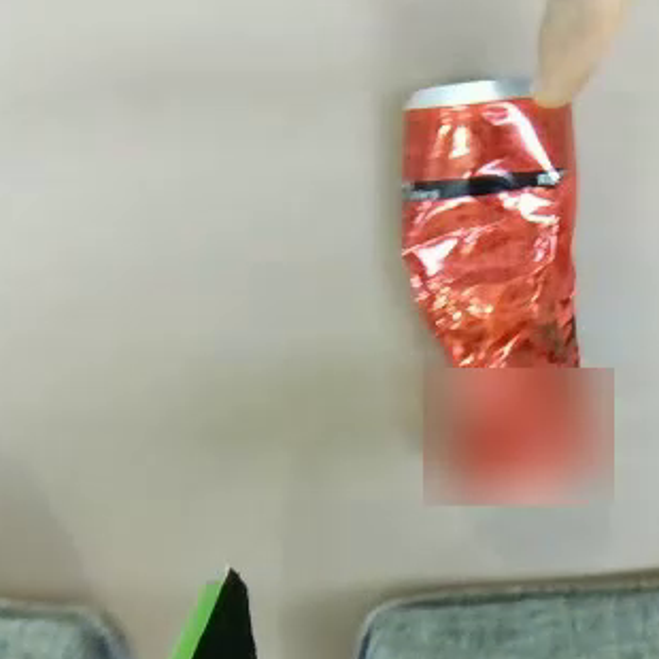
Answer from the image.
the red aluminium can located at (487, 232) major axis length ... 3 inches
the red aluminium can located at (487, 232) measured width ... 2 inches
